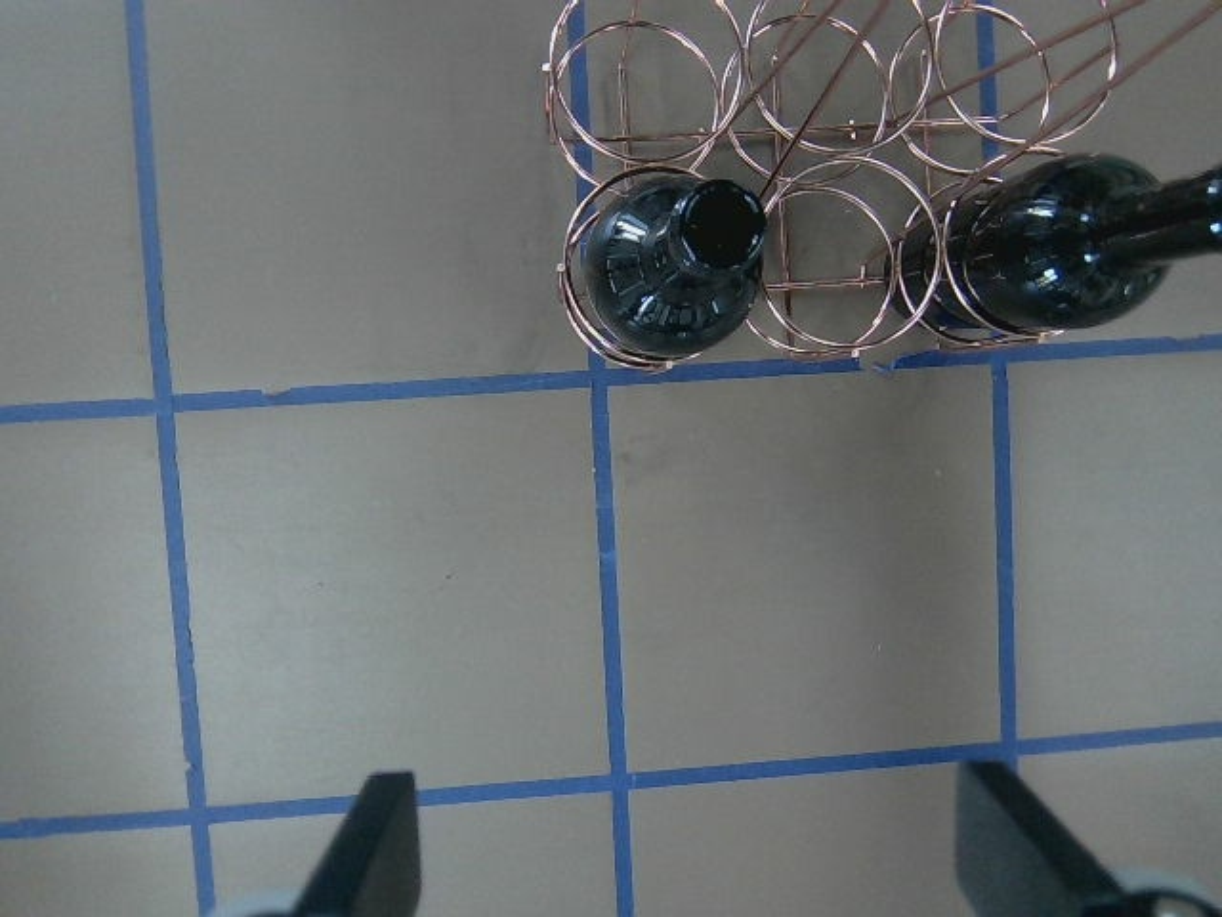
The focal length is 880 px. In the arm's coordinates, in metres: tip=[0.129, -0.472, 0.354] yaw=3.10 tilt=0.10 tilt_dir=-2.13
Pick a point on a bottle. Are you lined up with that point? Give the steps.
Bottle: at (673, 253)
Where the gripper would land: (609, 553)
Offset right in the picture ≈ 0.011 m
Offset up in the picture ≈ 0.120 m
Picture right, in the arm's axes = (cos(yaw), sin(yaw)) = (cos(3.10), sin(3.10)) = (-0.999, 0.042)
Picture up, in the arm's axes = (-sin(yaw), cos(yaw)) = (-0.042, -0.999)
Move = offset right × picture right + offset up × picture up = 0.011 × (-0.999, 0.042) + 0.120 × (-0.042, -0.999) = (-0.016, -0.119) m
Goal = tip + move = (0.129, -0.472) + (-0.016, -0.119) = (0.113, -0.591) m
Length of the move = √((-0.016)² + (-0.119)²) = 0.120 m
Lined up (within 0.02 m)? 0.120 ≥ 0.02, so no
